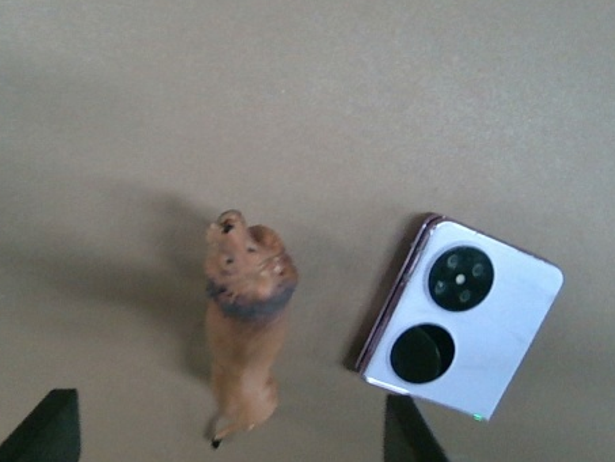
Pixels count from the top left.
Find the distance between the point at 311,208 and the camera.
236mm
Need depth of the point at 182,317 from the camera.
236mm
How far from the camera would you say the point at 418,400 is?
264mm
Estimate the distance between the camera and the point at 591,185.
257mm
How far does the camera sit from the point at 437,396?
245mm
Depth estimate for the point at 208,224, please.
229mm
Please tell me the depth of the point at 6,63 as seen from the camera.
200mm
